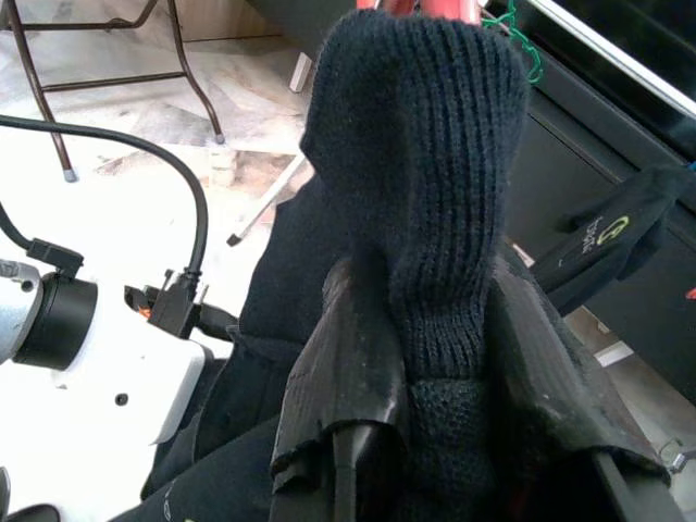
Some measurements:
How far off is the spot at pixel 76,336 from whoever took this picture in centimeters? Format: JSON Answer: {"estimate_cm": 23.0}
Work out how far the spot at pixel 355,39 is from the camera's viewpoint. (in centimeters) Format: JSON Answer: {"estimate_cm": 6.3}
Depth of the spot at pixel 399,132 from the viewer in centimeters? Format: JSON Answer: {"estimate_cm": 6.2}
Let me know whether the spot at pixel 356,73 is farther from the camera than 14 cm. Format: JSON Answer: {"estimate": false}
